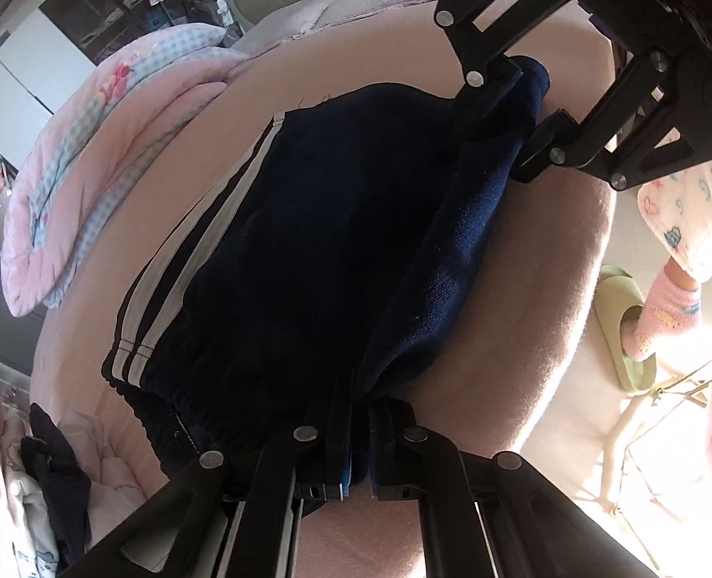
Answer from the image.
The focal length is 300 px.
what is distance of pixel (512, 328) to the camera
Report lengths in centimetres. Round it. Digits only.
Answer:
9
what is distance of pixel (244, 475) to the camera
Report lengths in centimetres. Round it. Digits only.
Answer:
7
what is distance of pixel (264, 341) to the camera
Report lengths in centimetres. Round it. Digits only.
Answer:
14
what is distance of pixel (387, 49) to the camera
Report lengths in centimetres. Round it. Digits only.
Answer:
27
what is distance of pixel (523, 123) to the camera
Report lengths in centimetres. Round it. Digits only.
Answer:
10
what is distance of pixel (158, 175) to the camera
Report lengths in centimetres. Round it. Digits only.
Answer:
48
